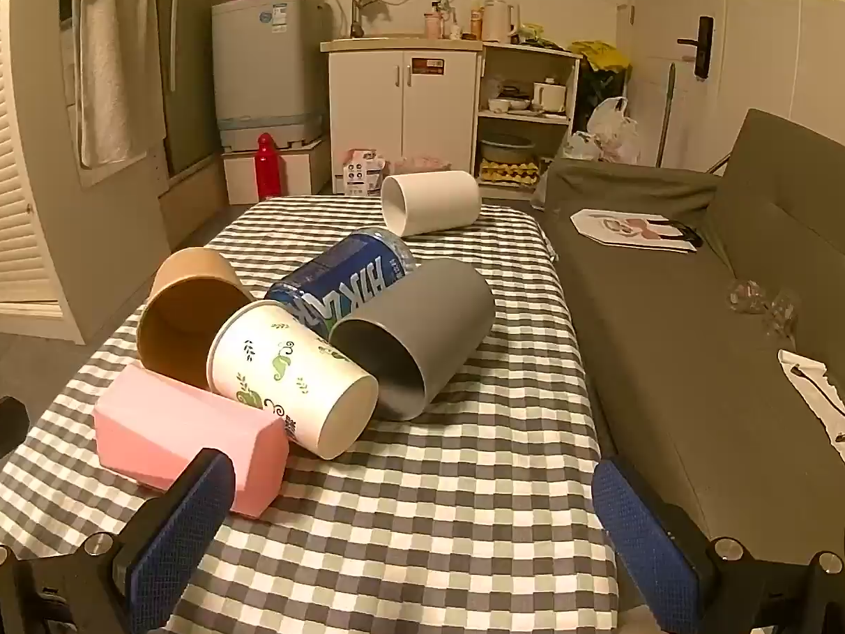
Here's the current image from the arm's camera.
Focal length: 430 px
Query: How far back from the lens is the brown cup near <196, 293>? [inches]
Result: 10.2 inches
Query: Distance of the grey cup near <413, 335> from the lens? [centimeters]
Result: 23.0 centimeters
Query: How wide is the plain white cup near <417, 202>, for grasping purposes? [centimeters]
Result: 6.7 centimeters
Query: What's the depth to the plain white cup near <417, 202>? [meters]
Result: 0.448 meters
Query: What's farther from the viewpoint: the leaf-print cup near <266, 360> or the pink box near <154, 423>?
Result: the leaf-print cup
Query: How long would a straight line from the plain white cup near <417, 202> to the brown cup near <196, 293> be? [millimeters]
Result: 264 millimeters
